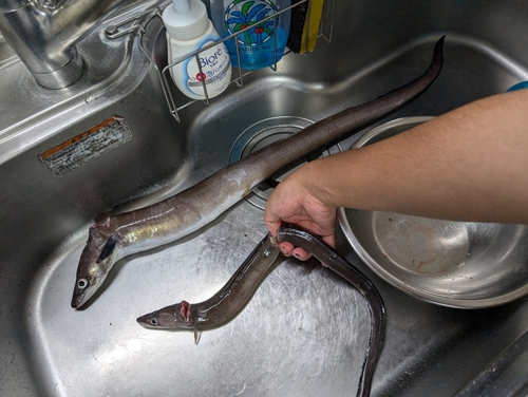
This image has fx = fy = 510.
- the drain strainer depth value: 33.5 inches
- the white warning sticker physical width: 1.5 inches
- sensor-to-smaller dark eel seen at (220, 299) distance: 28.3 inches
- the drain strainer max extent: 6.4 inches
- the white warning sticker distance to camera: 26.5 inches
- depth of the eel body seen at (224, 186): 30.0 inches
- Euclidean distance the eel body seen at (224, 186) to the drain strainer seen at (265, 138): 5.3 inches
- est. distance the white warning sticker seen at (87, 146) to the smaller dark eel seen at (220, 299): 10.9 inches
